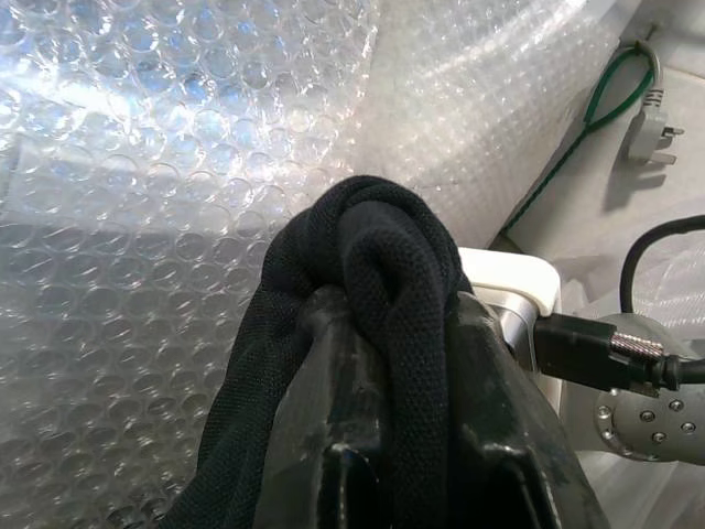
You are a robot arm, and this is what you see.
Q: Distance of pixel (x=581, y=78) from the lens in cm? Just the number.
A: 25
Q: Tell me how far it is between the black knit garment @ (x=380, y=277) and pixel (x=664, y=55). Use cm. Just the number.
A: 38
Q: distance camera the black knit garment @ (x=380, y=277)
Use cm. Just the number.
A: 7
Q: Pixel (x=82, y=200) — depth in cm? Just the number.
A: 11
Q: depth of pixel (x=79, y=373)
Use cm. Just the number.
A: 12
Q: More than 10 cm between the camera and pixel (x=508, y=38)?
A: yes
Q: Is distance camera to pixel (x=664, y=55) smaller than 60 cm?
A: yes
